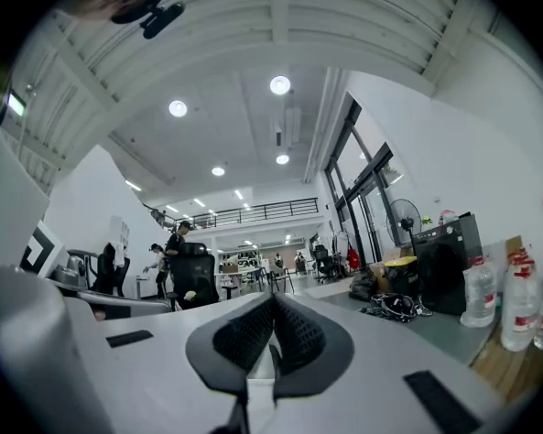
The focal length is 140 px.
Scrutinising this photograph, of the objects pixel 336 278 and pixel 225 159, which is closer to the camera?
pixel 336 278

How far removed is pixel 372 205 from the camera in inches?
127.55

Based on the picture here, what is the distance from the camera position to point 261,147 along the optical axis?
19.196 feet

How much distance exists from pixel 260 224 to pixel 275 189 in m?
2.053

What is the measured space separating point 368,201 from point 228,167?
6.218 meters

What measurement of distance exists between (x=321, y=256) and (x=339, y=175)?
3.087m

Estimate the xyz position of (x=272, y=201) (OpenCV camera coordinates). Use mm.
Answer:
(47, -767, 7019)

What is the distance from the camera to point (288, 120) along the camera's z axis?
433.6cm

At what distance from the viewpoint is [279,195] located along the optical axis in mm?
7096

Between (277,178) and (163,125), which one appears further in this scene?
(277,178)

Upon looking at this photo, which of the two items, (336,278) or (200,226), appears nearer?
(336,278)

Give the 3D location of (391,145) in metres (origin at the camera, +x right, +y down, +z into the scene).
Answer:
(2.194, -1.370, 1.927)

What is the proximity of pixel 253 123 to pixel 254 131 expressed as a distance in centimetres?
37.2

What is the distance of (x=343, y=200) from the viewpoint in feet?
15.434

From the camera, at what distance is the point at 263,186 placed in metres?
7.328

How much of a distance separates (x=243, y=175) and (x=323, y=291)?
641.3 cm

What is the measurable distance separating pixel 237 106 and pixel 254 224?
4.845 meters

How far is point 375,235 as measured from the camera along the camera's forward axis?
3.160 metres

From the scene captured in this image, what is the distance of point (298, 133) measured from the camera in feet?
15.976

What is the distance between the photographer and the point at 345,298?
6.569ft

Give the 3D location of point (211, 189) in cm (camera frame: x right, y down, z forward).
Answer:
(-327.2, -155.7, 730.0)

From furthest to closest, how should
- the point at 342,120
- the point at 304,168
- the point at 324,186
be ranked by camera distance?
the point at 304,168 → the point at 324,186 → the point at 342,120

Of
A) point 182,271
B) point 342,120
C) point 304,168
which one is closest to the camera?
point 182,271
